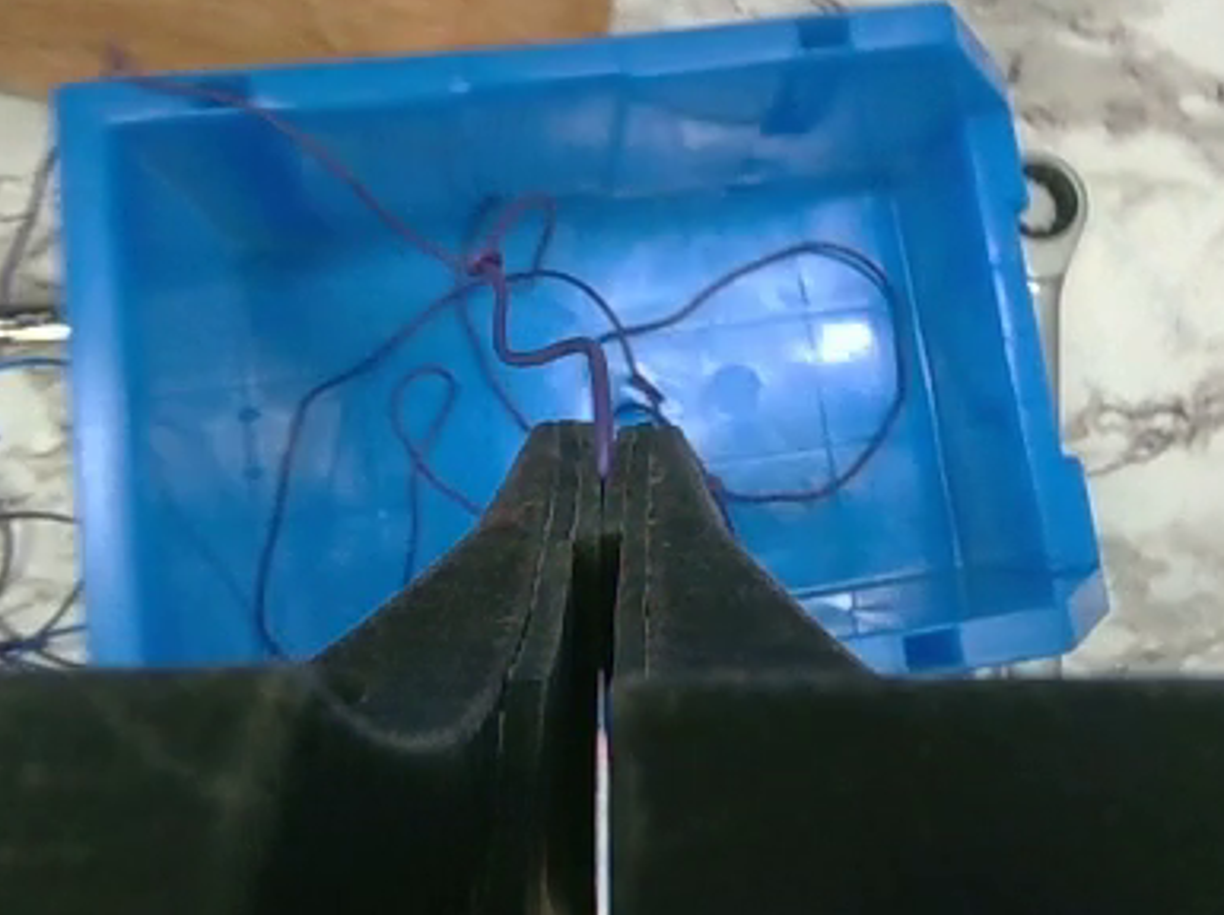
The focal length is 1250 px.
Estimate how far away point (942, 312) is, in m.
0.371
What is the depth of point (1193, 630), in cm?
38.2
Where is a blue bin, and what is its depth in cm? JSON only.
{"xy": [230, 277], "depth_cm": 34.7}
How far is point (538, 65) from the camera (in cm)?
28.1
